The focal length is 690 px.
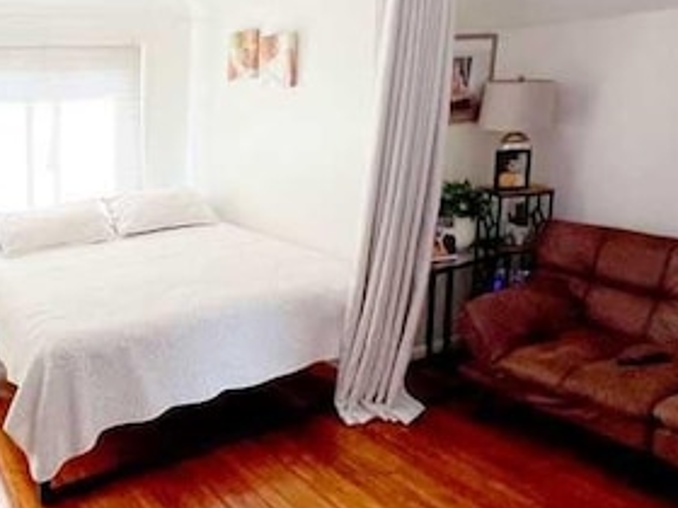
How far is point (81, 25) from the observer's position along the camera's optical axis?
14.6 ft

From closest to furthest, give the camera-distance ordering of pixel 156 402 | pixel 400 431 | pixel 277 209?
pixel 156 402 < pixel 400 431 < pixel 277 209

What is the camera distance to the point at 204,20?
490 cm

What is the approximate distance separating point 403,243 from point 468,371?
69 centimetres

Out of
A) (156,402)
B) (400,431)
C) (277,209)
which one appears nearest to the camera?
(156,402)

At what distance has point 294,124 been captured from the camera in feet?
14.0

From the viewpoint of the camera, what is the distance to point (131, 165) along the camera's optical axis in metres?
4.88

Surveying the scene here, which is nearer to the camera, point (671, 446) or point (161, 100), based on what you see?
point (671, 446)

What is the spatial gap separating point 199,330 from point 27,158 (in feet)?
7.62

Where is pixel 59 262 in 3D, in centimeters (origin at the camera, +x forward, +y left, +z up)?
(357, 153, -5)

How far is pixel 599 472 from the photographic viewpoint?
3.09 m

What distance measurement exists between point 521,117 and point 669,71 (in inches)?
26.2

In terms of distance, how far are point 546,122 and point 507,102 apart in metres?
0.24

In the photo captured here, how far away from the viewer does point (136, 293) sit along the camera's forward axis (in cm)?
306

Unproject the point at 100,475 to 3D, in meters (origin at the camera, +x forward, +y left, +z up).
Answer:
(2.70, 0.98, -0.91)

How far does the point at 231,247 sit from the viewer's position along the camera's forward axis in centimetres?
398

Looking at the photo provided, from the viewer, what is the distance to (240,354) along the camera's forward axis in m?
3.03

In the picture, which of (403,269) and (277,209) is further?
(277,209)

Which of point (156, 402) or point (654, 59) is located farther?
point (654, 59)

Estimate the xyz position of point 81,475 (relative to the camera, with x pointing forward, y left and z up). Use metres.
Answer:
(2.69, 1.06, -0.91)

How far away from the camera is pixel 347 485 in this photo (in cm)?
284

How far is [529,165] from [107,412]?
8.79 feet

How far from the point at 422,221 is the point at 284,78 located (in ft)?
4.77
